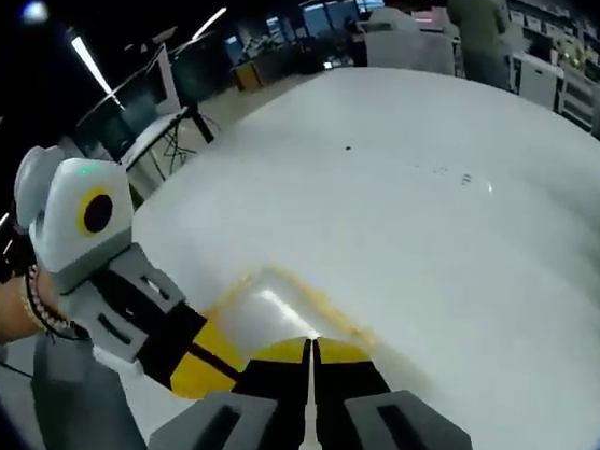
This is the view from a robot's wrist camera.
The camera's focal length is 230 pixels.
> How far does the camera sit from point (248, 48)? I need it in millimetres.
3844
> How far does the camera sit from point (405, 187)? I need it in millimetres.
288
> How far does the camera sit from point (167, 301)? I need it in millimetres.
126
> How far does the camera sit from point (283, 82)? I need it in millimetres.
3986
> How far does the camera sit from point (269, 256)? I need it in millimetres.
288
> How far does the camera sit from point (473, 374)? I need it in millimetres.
125
